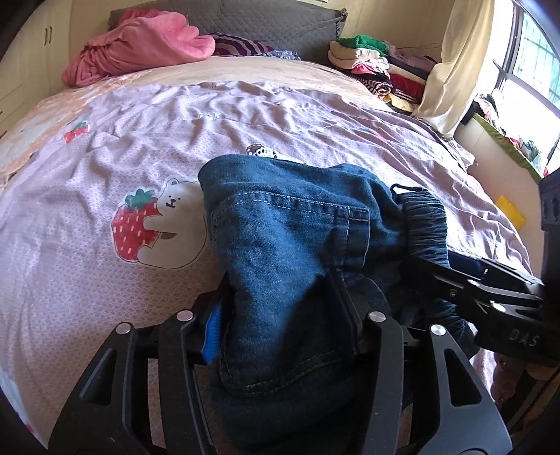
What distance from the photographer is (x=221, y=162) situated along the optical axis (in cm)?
12.9

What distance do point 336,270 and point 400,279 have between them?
0.05m

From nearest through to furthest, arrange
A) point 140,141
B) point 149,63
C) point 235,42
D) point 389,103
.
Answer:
point 140,141, point 149,63, point 235,42, point 389,103

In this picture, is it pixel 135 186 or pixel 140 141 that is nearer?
pixel 135 186

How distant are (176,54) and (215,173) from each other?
3.528ft

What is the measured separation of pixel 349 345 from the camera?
66 mm

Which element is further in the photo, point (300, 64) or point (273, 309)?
point (300, 64)

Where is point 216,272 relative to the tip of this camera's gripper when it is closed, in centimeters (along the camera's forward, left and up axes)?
(0.5, 4.1, 0.2)

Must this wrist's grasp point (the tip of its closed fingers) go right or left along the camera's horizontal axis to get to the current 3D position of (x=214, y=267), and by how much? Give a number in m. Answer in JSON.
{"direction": "left", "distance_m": 0.043}

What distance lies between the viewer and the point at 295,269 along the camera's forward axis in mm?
101

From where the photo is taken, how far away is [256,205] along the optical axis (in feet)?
0.35

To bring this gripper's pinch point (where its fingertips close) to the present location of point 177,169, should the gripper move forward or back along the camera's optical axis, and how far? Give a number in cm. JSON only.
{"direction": "forward", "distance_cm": 5.5}

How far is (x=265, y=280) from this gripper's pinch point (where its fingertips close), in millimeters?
41

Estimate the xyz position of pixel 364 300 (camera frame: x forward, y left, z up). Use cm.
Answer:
(8.5, -3.7, -3.4)

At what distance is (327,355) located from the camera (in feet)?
0.26

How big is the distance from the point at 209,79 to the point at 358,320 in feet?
2.27

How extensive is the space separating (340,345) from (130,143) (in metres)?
0.28

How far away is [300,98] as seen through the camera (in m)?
0.44

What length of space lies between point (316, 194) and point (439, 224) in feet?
0.29

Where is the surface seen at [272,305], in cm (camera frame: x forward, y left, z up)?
(8.8, 0.3, -3.5)

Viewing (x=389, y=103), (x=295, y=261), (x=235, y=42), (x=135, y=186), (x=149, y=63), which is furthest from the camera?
(x=389, y=103)

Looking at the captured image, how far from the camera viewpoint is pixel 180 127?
251 millimetres

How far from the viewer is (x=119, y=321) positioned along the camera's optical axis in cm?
9.8

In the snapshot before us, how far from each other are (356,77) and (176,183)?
158.8cm

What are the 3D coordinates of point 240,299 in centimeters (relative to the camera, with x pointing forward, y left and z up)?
(8.6, 1.6, -3.2)

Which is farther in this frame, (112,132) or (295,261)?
(112,132)

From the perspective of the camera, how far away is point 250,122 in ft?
0.94
